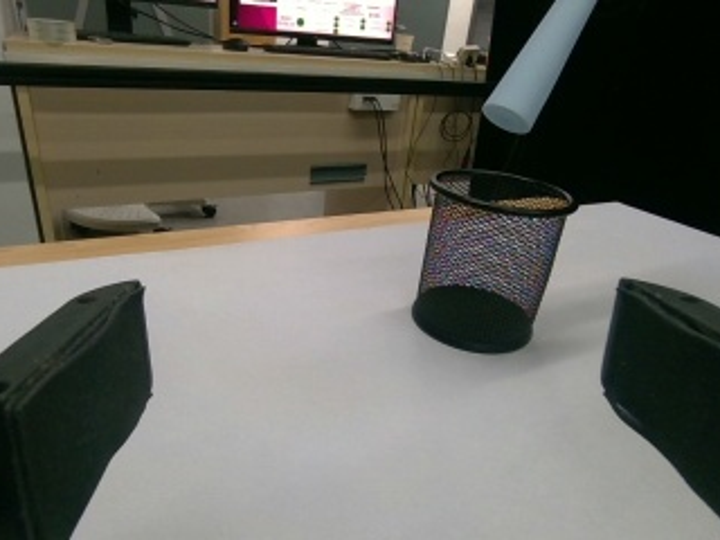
Estimate the distance from the camera to the point at 100,84. I need it in m. Just the number.

0.921

How far off is the point at 489,167 from whoever took this picture in m? Just the number.

1.528

Tell me the distance from the viewpoint to the point at 464,73. I need it in m. Just the number.

1.570

